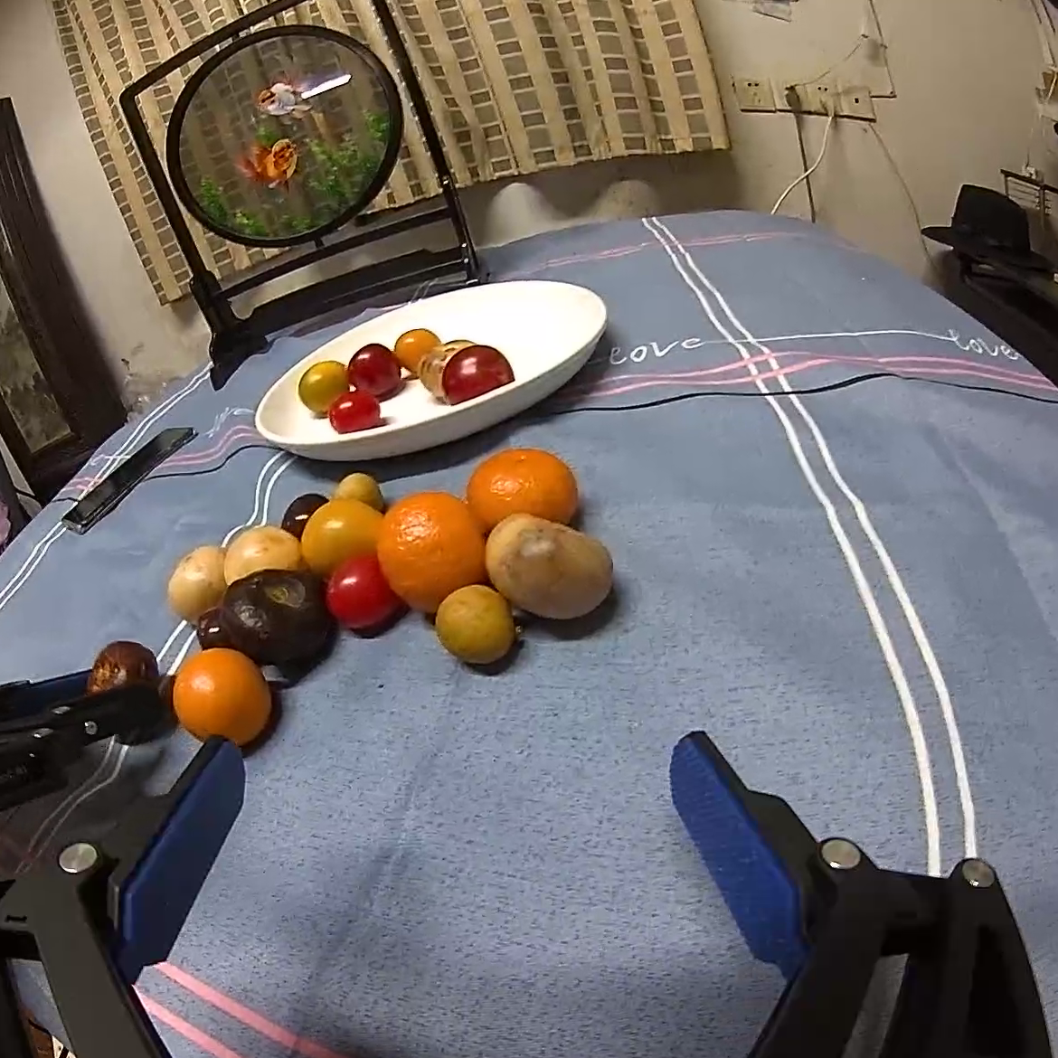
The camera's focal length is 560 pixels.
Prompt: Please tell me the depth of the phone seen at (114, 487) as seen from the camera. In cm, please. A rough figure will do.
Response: Approx. 46 cm.

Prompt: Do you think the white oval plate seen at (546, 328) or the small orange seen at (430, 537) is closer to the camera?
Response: The small orange.

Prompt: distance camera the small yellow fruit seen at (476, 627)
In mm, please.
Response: Approx. 178 mm.

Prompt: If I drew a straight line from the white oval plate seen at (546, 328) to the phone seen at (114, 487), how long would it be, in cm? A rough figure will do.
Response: Approx. 42 cm.

